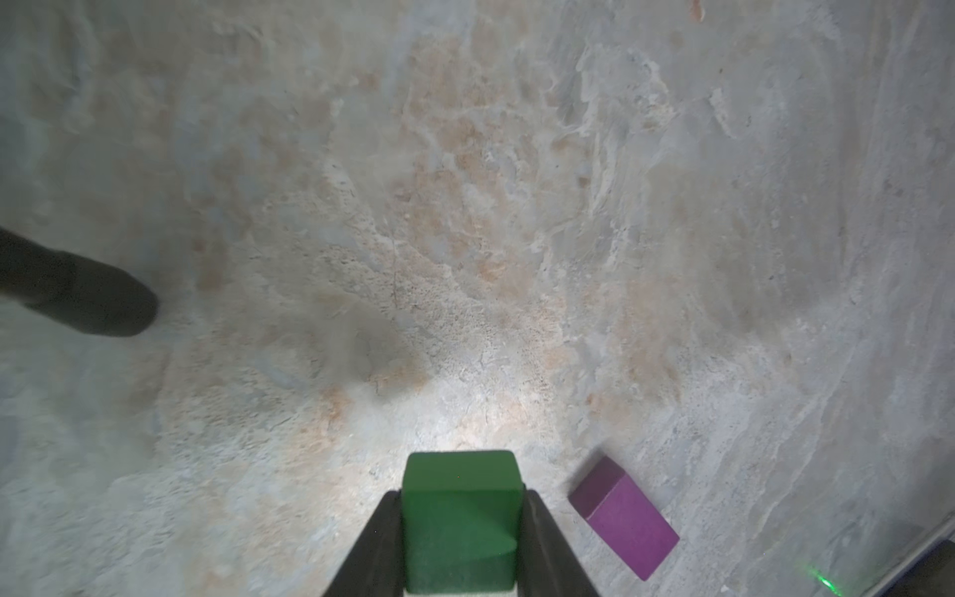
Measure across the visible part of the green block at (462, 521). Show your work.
True size ≈ 2.8 cm
Edge pixels: (403, 523), (519, 520)
Size in the image = √((519 - 403)² + (523 - 520)²) = 116 px
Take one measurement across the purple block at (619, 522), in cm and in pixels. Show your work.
True size ≈ 2.8 cm
Edge pixels: (602, 538), (647, 498)
Size in the image = √((647 - 602)² + (538 - 498)²) = 60 px
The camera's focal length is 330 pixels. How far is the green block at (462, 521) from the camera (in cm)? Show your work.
Distance from the camera = focal length × true size / size in the image = 330 × 2.8 / 116 = 8.0 cm
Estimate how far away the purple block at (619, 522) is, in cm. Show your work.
Distance from the camera = focal length × true size / size in the image = 330 × 2.8 / 60 = 15.4 cm
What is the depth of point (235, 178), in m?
0.104
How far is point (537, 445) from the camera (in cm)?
15.2
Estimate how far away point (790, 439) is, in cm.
20.4
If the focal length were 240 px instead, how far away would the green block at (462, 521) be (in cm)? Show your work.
Distance from the camera = focal length × true size / size in the image = 240 × 2.8 / 116 = 5.8 cm
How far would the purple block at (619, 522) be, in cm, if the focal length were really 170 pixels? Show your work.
Distance from the camera = focal length × true size / size in the image = 170 × 2.8 / 60 = 7.9 cm
